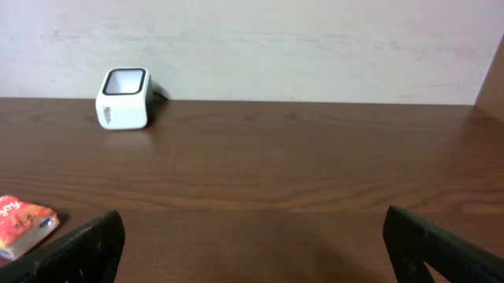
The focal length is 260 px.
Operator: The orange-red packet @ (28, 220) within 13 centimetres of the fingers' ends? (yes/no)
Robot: no
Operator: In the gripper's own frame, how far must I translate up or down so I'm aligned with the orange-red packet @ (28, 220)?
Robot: down 10.9 centimetres
